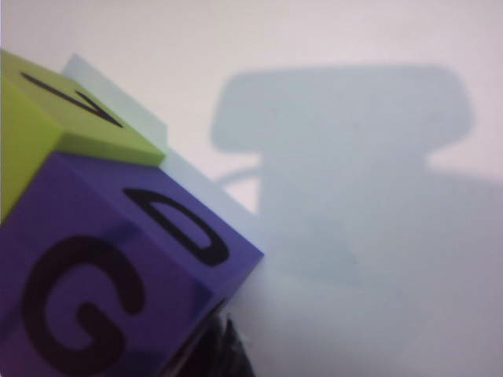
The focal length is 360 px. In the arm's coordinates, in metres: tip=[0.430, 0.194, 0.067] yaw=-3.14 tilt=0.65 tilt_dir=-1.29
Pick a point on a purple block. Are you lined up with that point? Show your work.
Purple block: pixel (119, 265)
Where the gripper would land if lowered vertically: (222, 326)
Gap right in the image ≈ -0.017 m
Gap up in the image ≈ 0.018 m
Image right, in the arm's axes = (cos(yaw), sin(yaw)) = (cos(-3.14), sin(-3.14)) = (-1.000, -0.002)
Image up, in the arm's axes = (-sin(yaw), cos(yaw)) = (0.002, -1.000)
Move = gap right · image right + gap up · image up = -0.017 · (-1.000, -0.002) + 0.018 · (0.002, -1.000) = (0.017, -0.018) m
New position = tip + move = (0.430, 0.194) + (0.017, -0.018) = (0.447, 0.176) m
Distance to move = √(0.017² + (-0.018)²) = 0.025 m
Lined up (within 0.02 m)? 0.025 ≥ 0.02, so no
